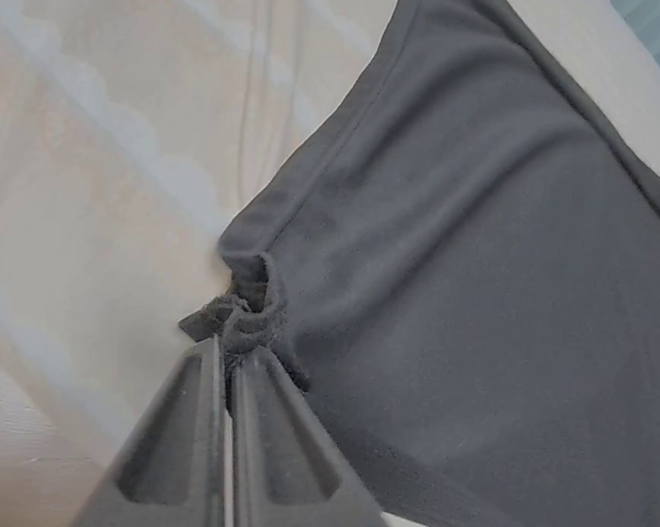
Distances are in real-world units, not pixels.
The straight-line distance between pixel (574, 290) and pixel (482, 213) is 3.4 inches.
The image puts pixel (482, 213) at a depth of 7.9 inches.
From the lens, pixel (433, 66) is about 8.8 inches away.
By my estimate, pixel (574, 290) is 9.1 inches from the camera.
